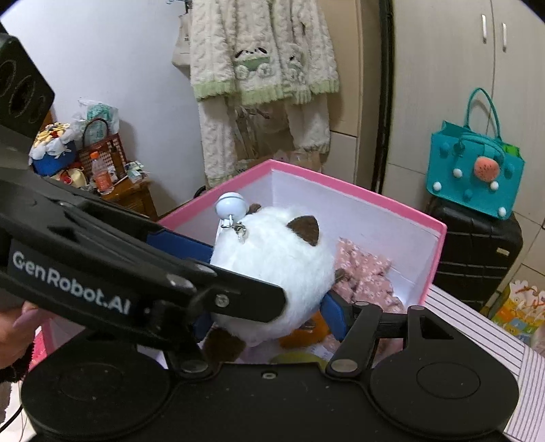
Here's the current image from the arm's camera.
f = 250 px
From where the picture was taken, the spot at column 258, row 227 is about 5 inches away.
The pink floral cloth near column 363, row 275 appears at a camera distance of 9 inches.
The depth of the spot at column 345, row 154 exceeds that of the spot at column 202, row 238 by 33 inches.
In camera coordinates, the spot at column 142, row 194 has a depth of 36 inches.
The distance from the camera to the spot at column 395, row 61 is 25 inches.
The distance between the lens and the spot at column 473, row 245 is 23 inches.
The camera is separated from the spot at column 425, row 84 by 24 inches.
